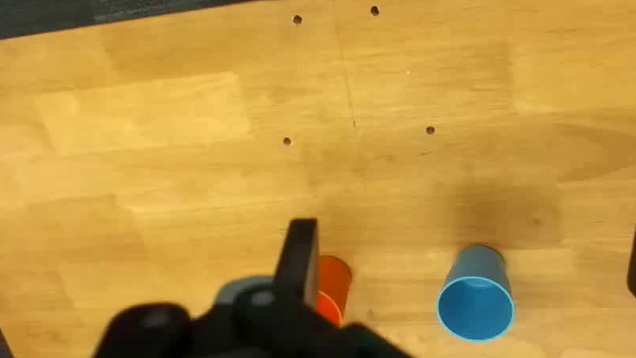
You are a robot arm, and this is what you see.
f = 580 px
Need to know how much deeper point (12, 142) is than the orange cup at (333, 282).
5.3 inches.

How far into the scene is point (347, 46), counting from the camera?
23.2 inches.

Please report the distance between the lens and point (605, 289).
23.8 inches.

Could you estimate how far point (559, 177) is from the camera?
22.6 inches.

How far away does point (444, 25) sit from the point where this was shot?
21.7 inches.

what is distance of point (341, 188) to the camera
25.9 inches.

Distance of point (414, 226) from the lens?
25.5 inches.

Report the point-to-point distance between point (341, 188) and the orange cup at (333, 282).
4.1 inches.

